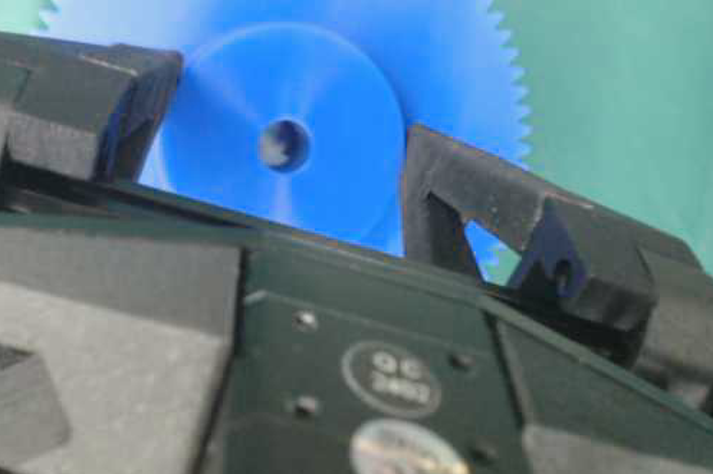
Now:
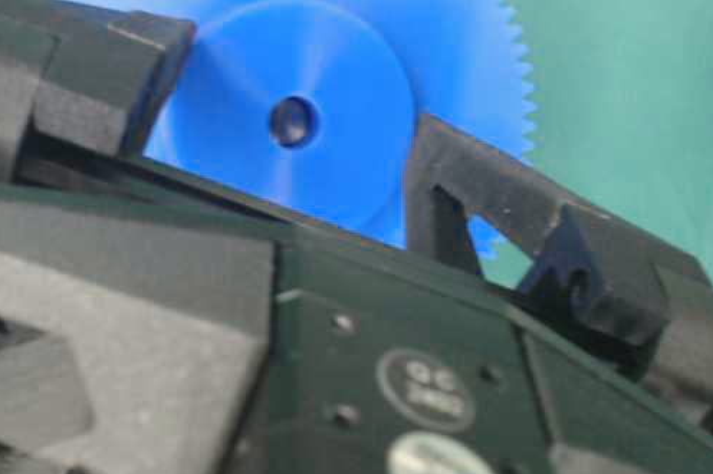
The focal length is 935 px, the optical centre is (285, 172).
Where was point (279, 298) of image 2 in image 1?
moved
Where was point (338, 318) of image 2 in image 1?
moved
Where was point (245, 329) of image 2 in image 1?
moved
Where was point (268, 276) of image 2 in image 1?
moved
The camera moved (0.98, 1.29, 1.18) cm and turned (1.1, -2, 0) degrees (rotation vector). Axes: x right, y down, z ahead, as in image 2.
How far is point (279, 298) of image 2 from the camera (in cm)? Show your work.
In image 1: it moved, so can't triangulate
Depth ≈ 9.3 cm
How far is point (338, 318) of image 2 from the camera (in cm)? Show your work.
In image 1: it moved, so can't triangulate
Depth ≈ 9.1 cm
